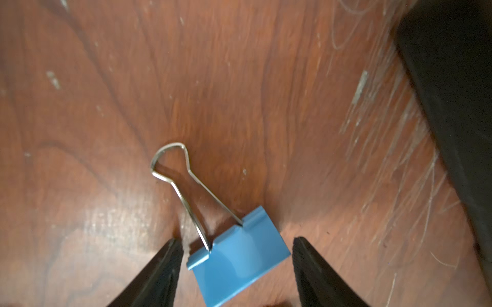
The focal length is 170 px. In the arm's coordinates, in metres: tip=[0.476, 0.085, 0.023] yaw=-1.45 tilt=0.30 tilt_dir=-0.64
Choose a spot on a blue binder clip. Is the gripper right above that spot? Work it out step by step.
Blue binder clip: pixel (228, 264)
Where the gripper would land: (239, 249)
Offset right in the picture ≈ -0.006 m
Offset up in the picture ≈ -0.006 m
Picture right, in the arm's axes = (cos(yaw), sin(yaw)) = (cos(-1.45), sin(-1.45)) = (0.121, -0.993)
Picture up, in the arm's axes = (-sin(yaw), cos(yaw)) = (0.993, 0.121)
Move = offset right · picture right + offset up · picture up = -0.006 · (0.121, -0.993) + (-0.006) · (0.993, 0.121) = (-0.007, 0.005) m
Goal = tip + move = (0.476, 0.085) + (-0.007, 0.005) = (0.469, 0.090) m
Distance to move = √((-0.007)² + 0.005²) = 0.009 m
Lined up (within 0.02 m)? 0.009 < 0.02, so yes
